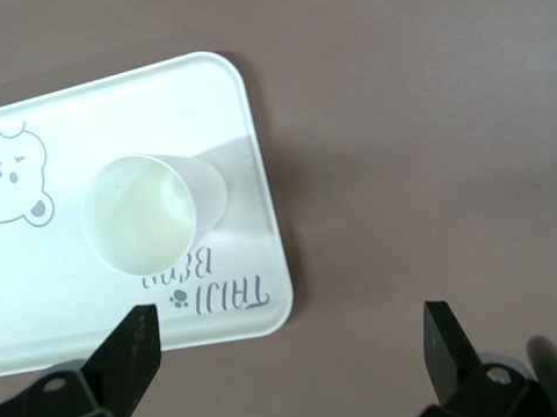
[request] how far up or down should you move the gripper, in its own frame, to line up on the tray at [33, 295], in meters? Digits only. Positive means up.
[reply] -0.094
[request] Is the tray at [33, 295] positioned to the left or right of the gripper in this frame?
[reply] left
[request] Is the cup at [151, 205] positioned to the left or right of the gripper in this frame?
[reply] left
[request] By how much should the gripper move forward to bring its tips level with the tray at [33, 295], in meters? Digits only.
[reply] 0.212
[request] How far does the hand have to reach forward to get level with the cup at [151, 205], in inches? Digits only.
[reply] 6.7
